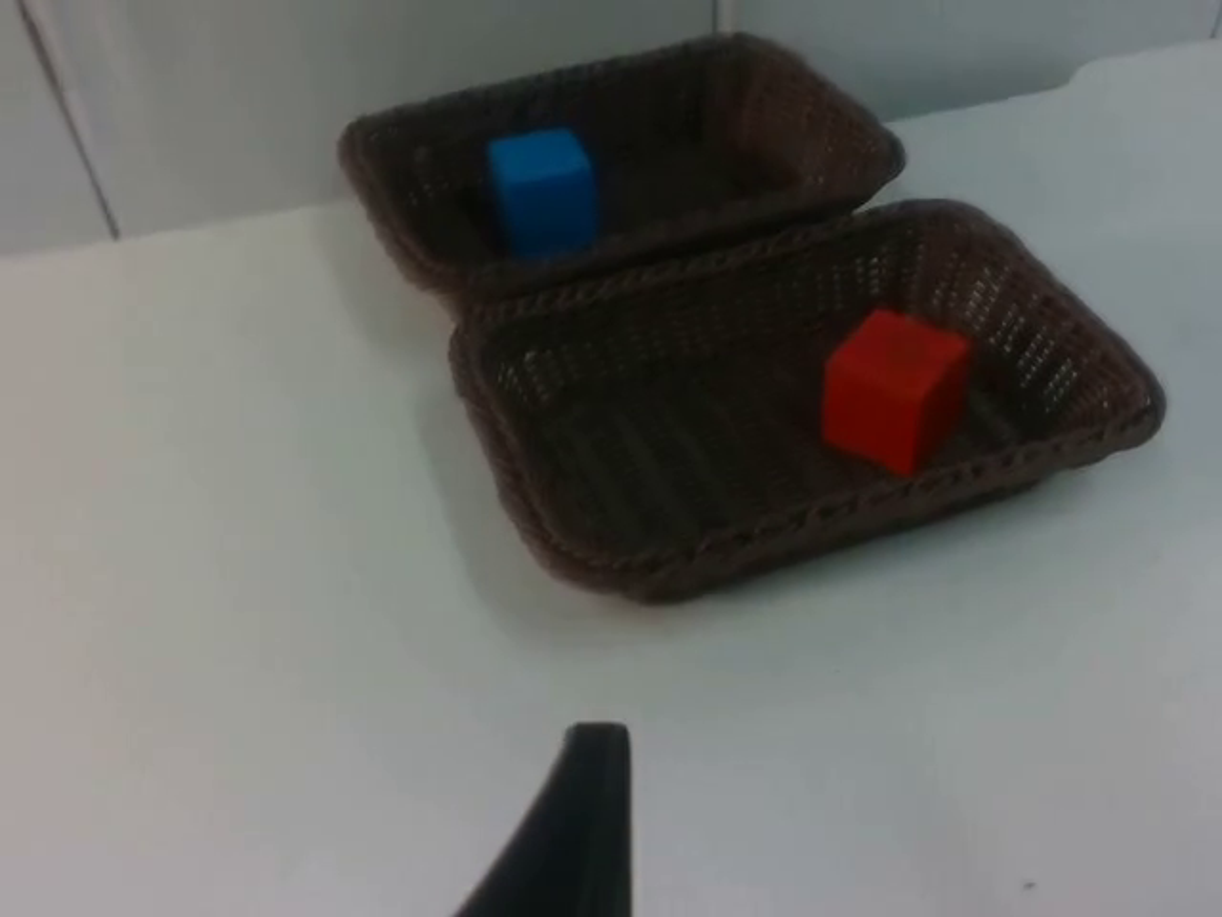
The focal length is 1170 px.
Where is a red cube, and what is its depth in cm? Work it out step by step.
Location: (894, 390)
Edges: (862, 457), (922, 321)
Span in the image = sqrt((922 - 862)**2 + (457 - 321)**2) = 149 px
True span ~ 6.9 cm
Distance from the camera = focal length * true span / span in the image = 1170 * 6.9 / 149 = 54.2 cm
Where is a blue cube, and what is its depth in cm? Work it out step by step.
Location: (541, 188)
Edges: (494, 204), (596, 184)
Span in the image = sqrt((596 - 494)**2 + (204 - 184)**2) = 104 px
True span ~ 5.8 cm
Distance from the camera = focal length * true span / span in the image = 1170 * 5.8 / 104 = 65.2 cm
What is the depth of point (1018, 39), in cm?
83.6
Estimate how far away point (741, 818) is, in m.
0.447
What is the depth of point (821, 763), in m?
0.463
